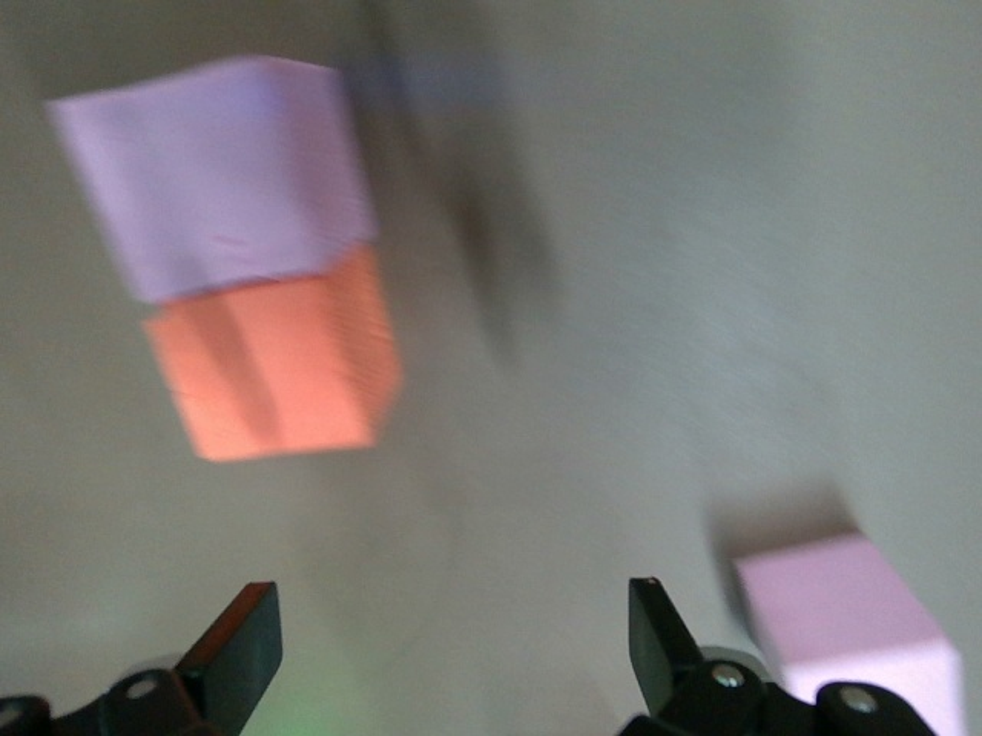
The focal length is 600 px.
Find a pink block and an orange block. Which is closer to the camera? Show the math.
Pink block: at (840, 607), depth ≈ 24.4 cm
Orange block: at (276, 368), depth ≈ 19.1 cm
Depths: 19.1 < 24.4
Closer: orange block
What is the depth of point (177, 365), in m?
0.192
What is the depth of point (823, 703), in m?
0.096
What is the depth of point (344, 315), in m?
0.199
